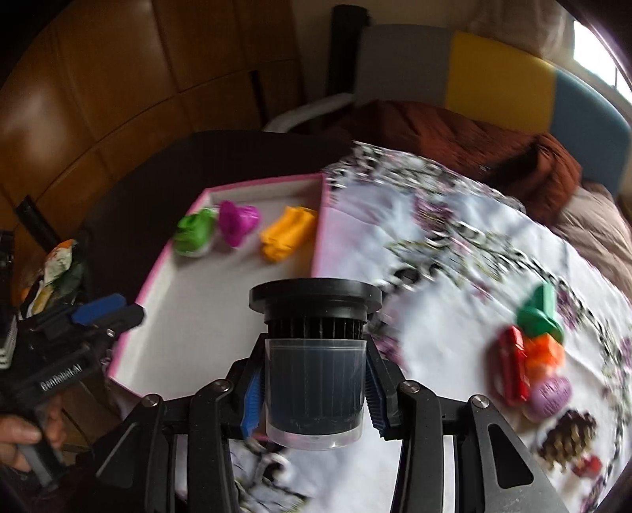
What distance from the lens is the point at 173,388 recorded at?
178 millimetres

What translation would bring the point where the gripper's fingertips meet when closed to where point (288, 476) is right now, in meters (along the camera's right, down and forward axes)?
(-0.020, 0.111, 0.004)

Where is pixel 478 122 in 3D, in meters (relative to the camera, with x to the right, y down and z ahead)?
(0.508, -0.478, 0.507)

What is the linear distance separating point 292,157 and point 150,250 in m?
0.294

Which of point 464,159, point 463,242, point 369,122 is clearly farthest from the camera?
point 369,122

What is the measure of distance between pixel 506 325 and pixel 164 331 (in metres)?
0.352

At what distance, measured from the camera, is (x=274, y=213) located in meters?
0.305

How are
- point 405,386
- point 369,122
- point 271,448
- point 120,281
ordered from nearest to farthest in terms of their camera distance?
point 405,386
point 271,448
point 120,281
point 369,122

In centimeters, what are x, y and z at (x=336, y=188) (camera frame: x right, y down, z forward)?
(3.1, -12.4, 32.7)

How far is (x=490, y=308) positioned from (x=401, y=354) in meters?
0.112

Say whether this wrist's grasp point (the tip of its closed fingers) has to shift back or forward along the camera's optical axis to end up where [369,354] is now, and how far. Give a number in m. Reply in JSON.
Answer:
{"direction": "back", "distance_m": 0.033}

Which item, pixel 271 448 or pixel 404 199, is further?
pixel 404 199

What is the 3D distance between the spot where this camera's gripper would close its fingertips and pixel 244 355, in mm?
95

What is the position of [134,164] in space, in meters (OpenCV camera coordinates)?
(-0.686, -0.425, 0.661)

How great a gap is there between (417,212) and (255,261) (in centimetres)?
21.0

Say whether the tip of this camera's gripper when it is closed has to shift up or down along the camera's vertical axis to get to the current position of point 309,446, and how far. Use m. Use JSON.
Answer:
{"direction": "down", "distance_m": 0.030}

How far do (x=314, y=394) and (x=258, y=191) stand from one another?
303 millimetres

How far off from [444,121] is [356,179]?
1.575 ft

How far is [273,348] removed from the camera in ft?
0.293

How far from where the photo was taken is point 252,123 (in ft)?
3.343

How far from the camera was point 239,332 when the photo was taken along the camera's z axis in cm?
20.8

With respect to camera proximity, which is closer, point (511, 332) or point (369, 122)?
point (511, 332)

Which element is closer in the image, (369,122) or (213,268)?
(213,268)

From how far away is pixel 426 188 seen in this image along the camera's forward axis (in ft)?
1.027

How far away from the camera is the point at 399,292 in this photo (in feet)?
0.723

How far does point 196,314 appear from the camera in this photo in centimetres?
22.5

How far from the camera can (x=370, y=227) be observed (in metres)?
0.270
